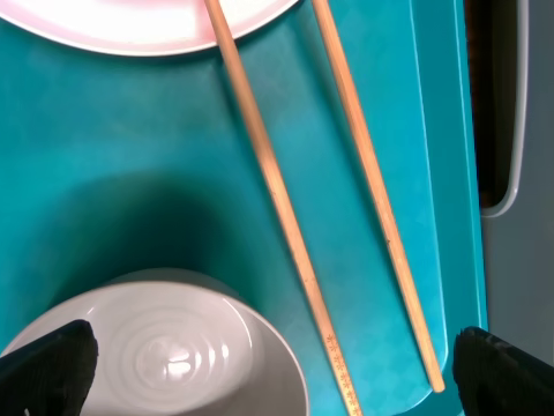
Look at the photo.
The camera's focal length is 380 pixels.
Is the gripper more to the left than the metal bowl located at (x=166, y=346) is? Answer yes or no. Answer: No
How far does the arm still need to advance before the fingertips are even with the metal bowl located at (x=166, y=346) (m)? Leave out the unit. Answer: 0.057
